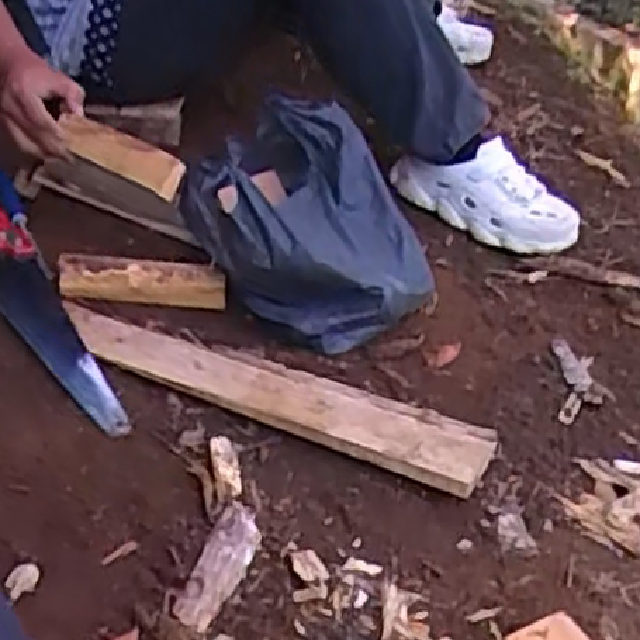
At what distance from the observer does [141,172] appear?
3.648 ft

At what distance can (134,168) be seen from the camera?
1.116 meters

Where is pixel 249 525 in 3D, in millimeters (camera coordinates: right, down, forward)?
(-62, 180, 867)

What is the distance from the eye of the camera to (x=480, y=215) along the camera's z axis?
133.8 centimetres

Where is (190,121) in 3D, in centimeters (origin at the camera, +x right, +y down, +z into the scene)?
(-19.3, -29.5, 149.9)

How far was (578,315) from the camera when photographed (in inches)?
48.06

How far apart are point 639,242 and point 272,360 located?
0.663 metres

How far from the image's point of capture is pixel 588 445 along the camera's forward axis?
98.1 cm

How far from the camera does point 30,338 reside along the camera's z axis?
1075 millimetres

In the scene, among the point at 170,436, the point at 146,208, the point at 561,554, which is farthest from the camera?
the point at 146,208

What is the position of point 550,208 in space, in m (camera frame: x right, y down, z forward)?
(0.303, -0.146, 1.328)

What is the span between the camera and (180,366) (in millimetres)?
1042

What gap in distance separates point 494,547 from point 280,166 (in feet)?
1.874

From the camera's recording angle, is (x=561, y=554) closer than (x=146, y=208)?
Yes

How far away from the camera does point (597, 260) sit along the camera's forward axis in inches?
52.45

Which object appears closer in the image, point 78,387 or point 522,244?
point 78,387

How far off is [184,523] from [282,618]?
0.129m

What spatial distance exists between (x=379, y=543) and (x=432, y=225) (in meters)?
0.611

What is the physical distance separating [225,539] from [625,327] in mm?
608

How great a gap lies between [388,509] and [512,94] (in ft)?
4.265

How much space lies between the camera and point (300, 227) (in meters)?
1.134

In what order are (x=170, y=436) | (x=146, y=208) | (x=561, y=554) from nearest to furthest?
(x=561, y=554) → (x=170, y=436) → (x=146, y=208)

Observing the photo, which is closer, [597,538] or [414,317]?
[597,538]
